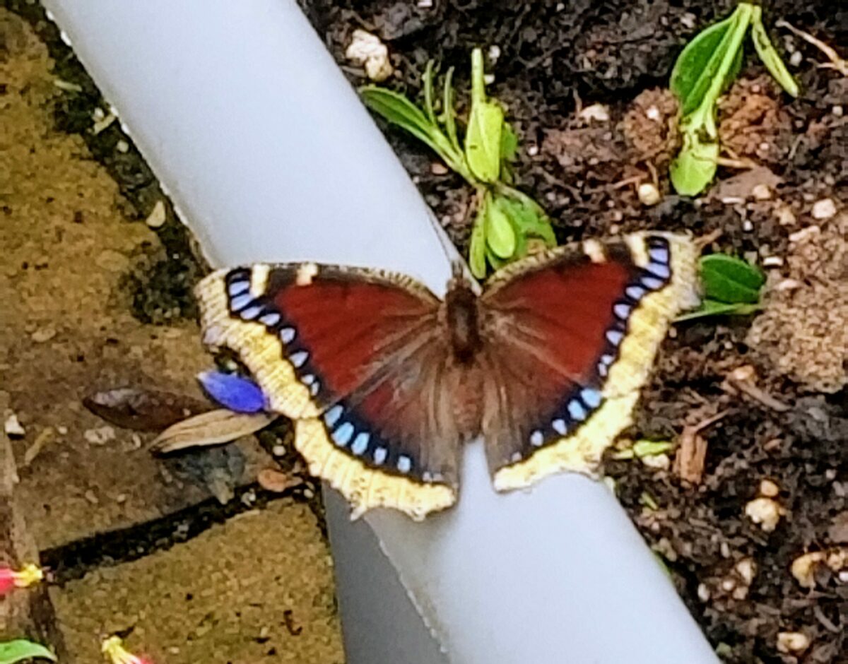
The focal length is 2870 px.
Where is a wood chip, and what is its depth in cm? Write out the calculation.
Position in the image: (692, 451)
Edge pixels: (682, 479), (722, 410)
Size in pixels = sqrt((722 - 682)^2 + (479 - 410)^2) = 80 px
Physical size: about 1.3 cm
Depth = focal length * physical size / size in pixels = 2870 * 1.3 / 80 = 46.6 cm
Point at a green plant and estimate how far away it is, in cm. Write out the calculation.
Position in the image: (473, 162)
Edge pixels: (424, 72), (526, 252)
Size in pixels = sqrt((526 - 424)^2 + (252 - 72)^2) = 207 px
Physical size: about 3.4 cm
Depth = focal length * physical size / size in pixels = 2870 * 3.4 / 207 = 47.1 cm
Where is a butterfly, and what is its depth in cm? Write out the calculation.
Position in the image: (454, 360)
Edge pixels: (213, 350), (695, 303)
Size in pixels = sqrt((695 - 213)^2 + (350 - 303)^2) = 484 px
Physical size: about 7.1 cm
Depth = focal length * physical size / size in pixels = 2870 * 7.1 / 484 = 42.1 cm
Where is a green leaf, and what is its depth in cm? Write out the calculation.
Position in the image: (483, 128)
Edge pixels: (478, 49), (486, 181)
Size in pixels = sqrt((486 - 478)^2 + (181 - 49)^2) = 132 px
Physical size: about 2.2 cm
Depth = focal length * physical size / size in pixels = 2870 * 2.2 / 132 = 47.8 cm
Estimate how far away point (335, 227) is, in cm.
41.4
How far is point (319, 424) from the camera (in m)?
0.426
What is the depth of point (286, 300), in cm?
42.3
